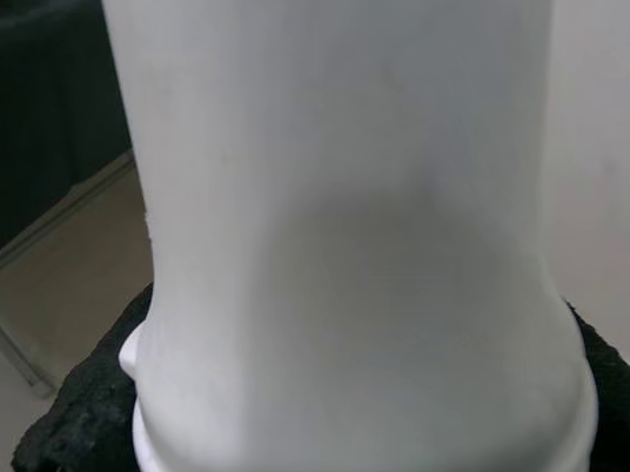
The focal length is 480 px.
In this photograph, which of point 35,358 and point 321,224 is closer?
point 321,224

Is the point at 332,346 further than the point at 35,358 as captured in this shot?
No

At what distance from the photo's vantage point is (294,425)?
2.20 inches

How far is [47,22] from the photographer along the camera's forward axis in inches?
10.06

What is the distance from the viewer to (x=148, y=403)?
62 mm

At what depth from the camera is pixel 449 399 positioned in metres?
0.06

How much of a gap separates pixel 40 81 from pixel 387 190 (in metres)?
0.28

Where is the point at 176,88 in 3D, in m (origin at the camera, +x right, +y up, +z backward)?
(-0.015, 0.016, -0.053)

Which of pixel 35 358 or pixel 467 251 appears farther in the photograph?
pixel 35 358

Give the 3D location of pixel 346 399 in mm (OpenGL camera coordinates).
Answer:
(4, -19, -56)

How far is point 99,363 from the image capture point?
6.6 cm

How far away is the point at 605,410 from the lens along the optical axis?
6.2cm

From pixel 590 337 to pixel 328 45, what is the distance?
0.177 feet

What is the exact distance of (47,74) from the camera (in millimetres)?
263

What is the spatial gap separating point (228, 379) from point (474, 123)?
0.136 ft

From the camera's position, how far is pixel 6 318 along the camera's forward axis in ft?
2.79

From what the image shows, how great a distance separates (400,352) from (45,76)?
11.08 inches

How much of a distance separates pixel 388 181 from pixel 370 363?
0.83 inches

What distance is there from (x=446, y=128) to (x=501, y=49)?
15 mm

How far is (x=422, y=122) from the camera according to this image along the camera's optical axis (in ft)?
0.16

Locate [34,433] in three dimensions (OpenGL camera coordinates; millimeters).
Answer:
(-35, -25, -58)
